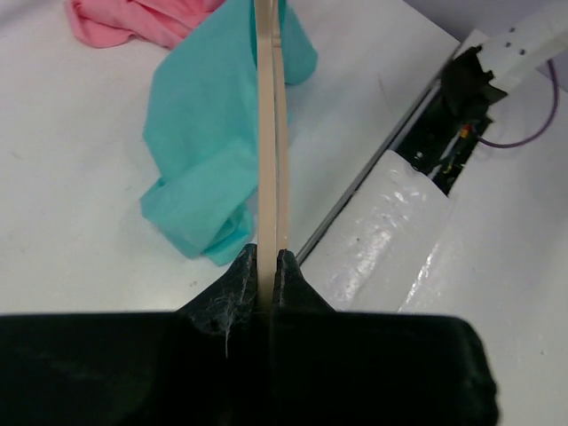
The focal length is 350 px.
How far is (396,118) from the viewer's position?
24.15 inches

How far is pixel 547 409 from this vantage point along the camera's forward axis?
0.493 meters

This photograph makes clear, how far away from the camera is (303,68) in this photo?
546 mm

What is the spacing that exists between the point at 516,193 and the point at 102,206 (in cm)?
67.4

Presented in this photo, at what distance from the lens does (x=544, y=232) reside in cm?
59.7

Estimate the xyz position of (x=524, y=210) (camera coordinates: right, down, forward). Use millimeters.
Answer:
(420, -10, 603)

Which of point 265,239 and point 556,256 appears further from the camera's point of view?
point 556,256

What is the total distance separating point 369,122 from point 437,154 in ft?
0.423

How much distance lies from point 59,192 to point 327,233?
372 millimetres

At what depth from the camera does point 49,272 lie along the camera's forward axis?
16.81 inches

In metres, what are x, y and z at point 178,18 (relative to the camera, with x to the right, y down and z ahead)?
(-0.163, -0.307, 0.534)

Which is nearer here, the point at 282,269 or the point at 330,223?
the point at 282,269

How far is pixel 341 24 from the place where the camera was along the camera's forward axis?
666 mm

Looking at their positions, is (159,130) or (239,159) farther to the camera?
(159,130)

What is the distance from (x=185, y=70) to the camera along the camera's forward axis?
414 millimetres

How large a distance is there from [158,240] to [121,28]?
0.358 m

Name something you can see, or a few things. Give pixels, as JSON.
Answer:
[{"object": "hanger", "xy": [271, 133]}]

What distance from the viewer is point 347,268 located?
1.632 feet
